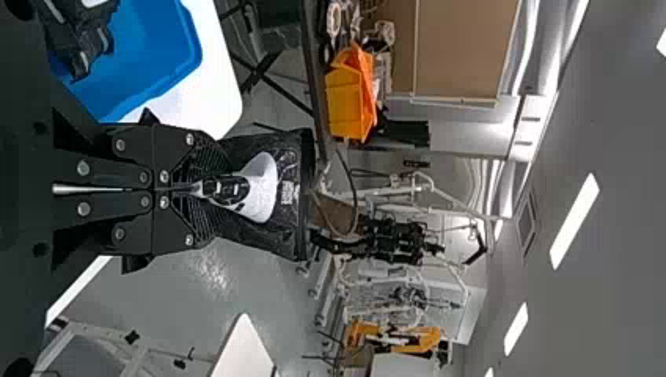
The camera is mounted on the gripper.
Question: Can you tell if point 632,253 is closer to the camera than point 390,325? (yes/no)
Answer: Yes.

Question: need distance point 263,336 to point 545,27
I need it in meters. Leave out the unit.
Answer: 4.46

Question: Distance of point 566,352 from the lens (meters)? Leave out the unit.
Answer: 3.47

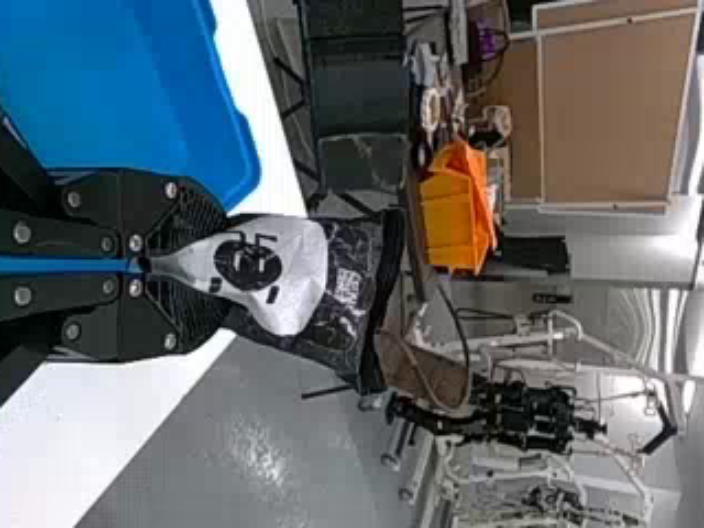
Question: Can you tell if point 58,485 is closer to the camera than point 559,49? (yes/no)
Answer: Yes.

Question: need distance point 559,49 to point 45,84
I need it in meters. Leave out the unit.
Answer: 3.27

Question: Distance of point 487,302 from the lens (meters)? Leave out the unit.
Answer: 4.97

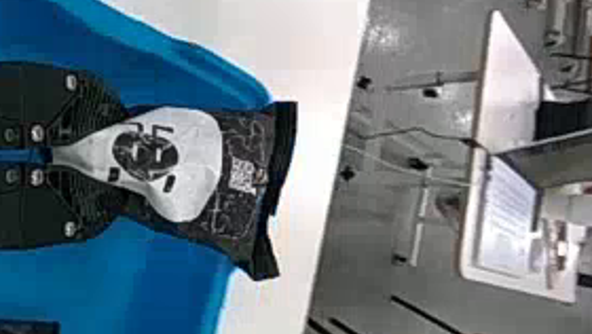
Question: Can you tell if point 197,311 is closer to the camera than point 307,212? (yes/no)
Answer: Yes.

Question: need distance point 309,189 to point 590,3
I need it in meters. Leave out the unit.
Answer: 5.36

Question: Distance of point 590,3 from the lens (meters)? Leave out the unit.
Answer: 4.65

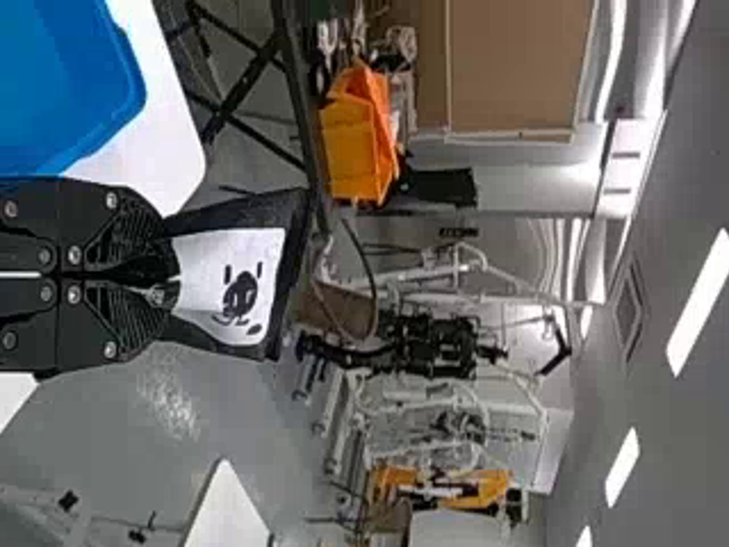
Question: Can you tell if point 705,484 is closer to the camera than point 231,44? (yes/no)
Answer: No.

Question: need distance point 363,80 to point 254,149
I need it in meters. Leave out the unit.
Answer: 1.45

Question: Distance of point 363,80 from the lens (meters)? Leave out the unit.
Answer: 1.33

